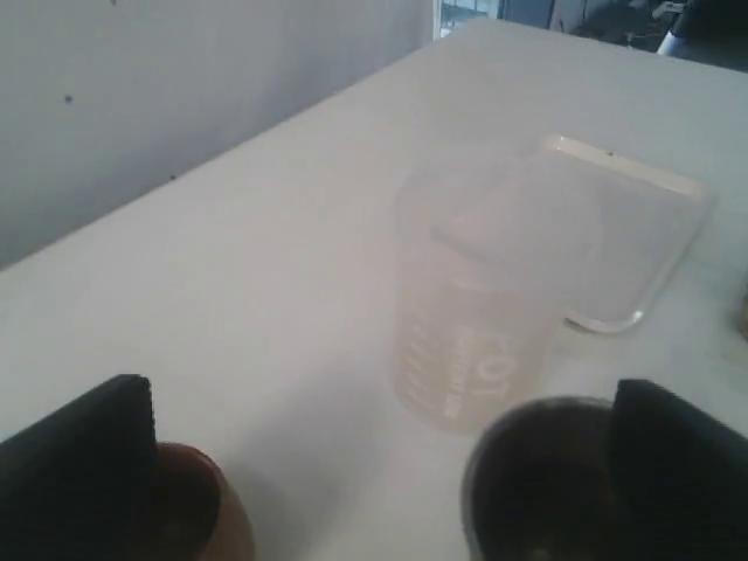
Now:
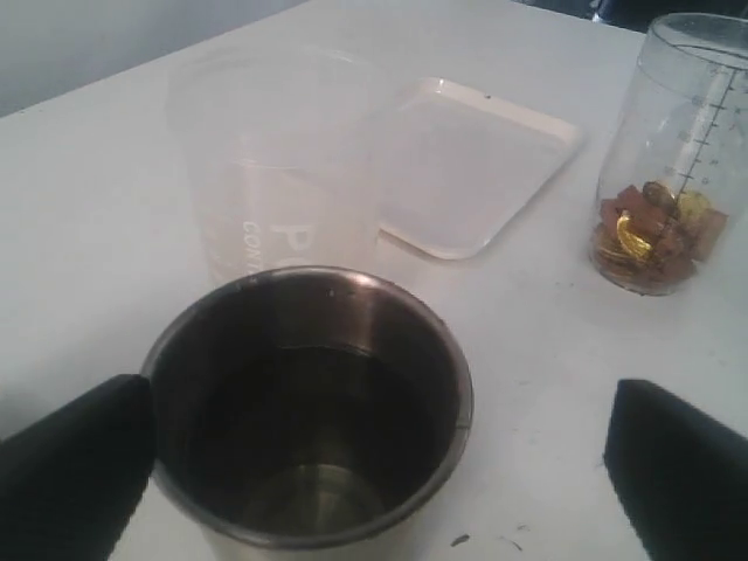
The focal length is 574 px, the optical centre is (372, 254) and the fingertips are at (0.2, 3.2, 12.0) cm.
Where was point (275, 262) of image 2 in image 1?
[480, 362]
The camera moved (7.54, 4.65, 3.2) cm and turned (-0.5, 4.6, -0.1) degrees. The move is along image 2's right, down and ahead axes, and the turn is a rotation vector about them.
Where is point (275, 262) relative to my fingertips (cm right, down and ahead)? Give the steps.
Match in image 1: (480, 362)
Lens distortion: small
Corrected for the turn = (480, 362) rotated by (0.5, -4.6, 0.1) degrees = (433, 356)
Shift in x = 433 − 275 = 158 px
Pixels from centre = 433 − 372 = 61 px
Depth = (focal length × move right − pixels from centre × move ahead) / shift = (574 × 7.54 − 61 × 3.2) / 158 = (4327.96 − 195.2) / 158 = 4132.76 / 158 = 26.2 cm
Right of the camera = (x − centre x) × depth / focal length = (275 − 372) × 26.2 / 574 = -4.4 cm
Down from the camera = (y − centre y) × depth / focal length = (262 − 254) × 26.2 / 574 = 0.4 cm
Offset = (right, down, depth) − fingertips = (-4.4, 0.4, 26.2) − (0.2, 3.2, 12.0) = (-4.6, -2.8, 14.2) cm
Between the fingers? no
